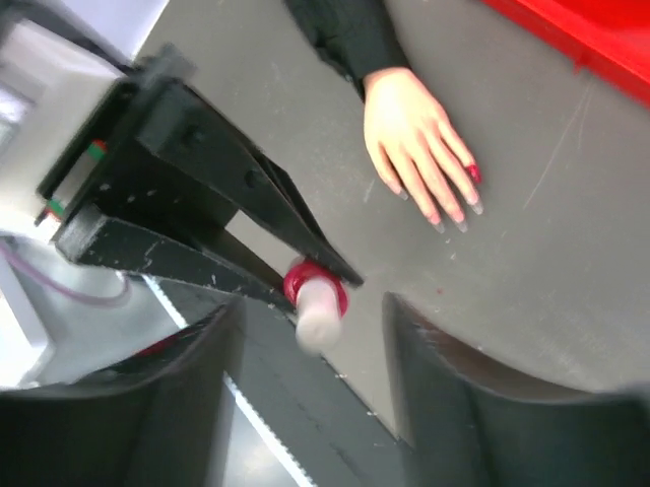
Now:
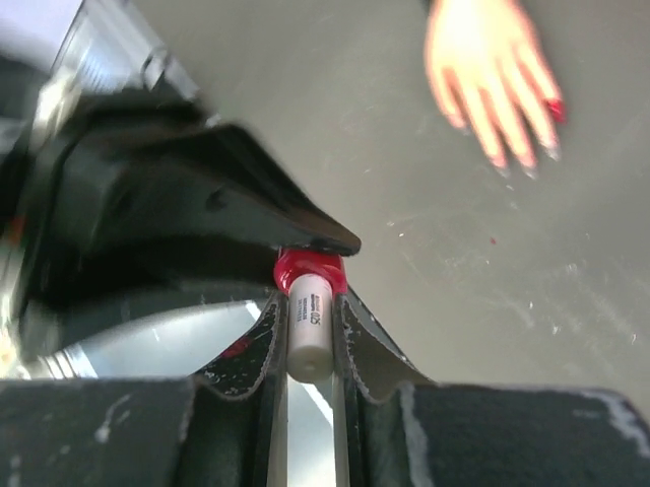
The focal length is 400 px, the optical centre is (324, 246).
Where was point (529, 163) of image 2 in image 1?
[459, 219]
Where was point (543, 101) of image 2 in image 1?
[463, 167]
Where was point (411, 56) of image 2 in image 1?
[353, 136]
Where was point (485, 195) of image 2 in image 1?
[428, 250]
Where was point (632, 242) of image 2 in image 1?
[556, 282]
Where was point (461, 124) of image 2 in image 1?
[399, 189]
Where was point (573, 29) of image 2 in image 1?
[479, 110]
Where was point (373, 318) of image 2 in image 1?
[337, 375]
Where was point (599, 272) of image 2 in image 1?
[534, 311]
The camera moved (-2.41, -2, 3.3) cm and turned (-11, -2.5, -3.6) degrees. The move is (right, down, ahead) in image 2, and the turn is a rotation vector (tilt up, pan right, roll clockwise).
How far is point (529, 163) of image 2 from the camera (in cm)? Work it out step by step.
Match in image 1: (459, 219)
Lens distortion: small
Without the rotation = (459, 219) rotated by (11, 2.5, 3.6) degrees = (487, 148)
Parallax in x = 487 - 529 = -42 px
Pixels from centre = 487 - 324 = 163 px
Depth = (focal length × move right - pixels from centre × move ahead) / parallax = (400 × (-2.41) - 163 × 3.3) / (-42) = (-964 - 537.9) / (-42) = -1501.9 / (-42) = 35.8 cm
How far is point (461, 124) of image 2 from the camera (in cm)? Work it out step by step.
Match in image 1: (399, 189)
Lens distortion: small
Without the rotation = (399, 189) rotated by (11, 2.5, 3.6) degrees = (427, 112)
Parallax in x = 427 - 461 = -34 px
Pixels from centre = 427 - 324 = 103 px
Depth = (focal length × move right - pixels from centre × move ahead) / parallax = (400 × (-2.41) - 103 × 3.3) / (-34) = (-964 - 339.9) / (-34) = -1303.9 / (-34) = 38.4 cm
